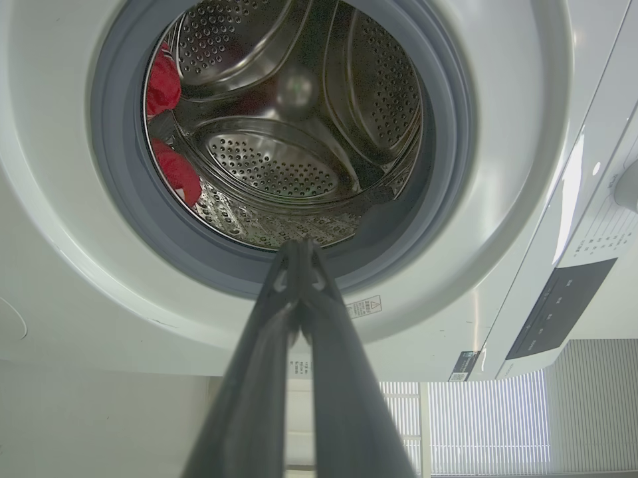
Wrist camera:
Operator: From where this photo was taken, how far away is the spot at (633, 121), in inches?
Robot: Approx. 10.6 inches.
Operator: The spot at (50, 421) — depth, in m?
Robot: Approx. 0.606 meters.
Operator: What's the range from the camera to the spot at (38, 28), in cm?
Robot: Approx. 23.6 centimeters.
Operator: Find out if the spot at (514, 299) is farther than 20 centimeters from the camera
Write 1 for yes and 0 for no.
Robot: 1
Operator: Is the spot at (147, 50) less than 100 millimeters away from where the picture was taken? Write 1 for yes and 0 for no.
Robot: 0
